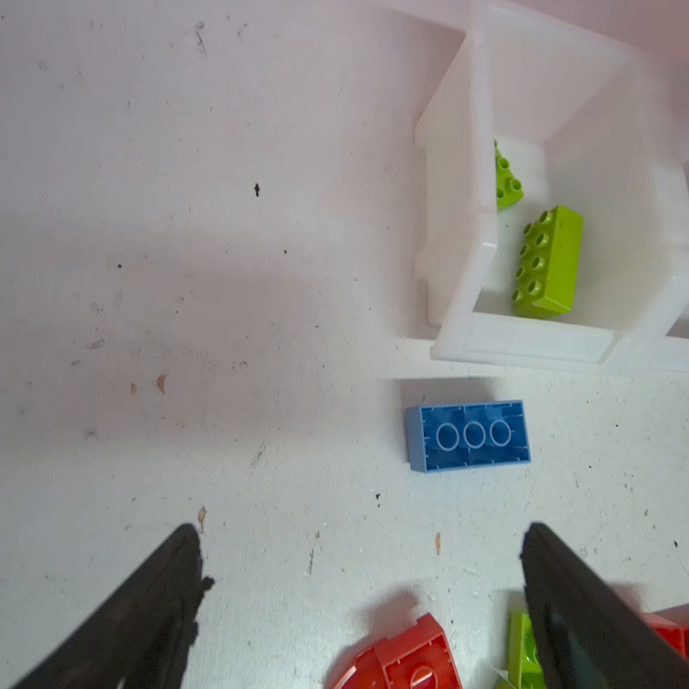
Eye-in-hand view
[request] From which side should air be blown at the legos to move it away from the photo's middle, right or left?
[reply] left
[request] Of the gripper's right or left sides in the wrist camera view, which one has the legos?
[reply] right
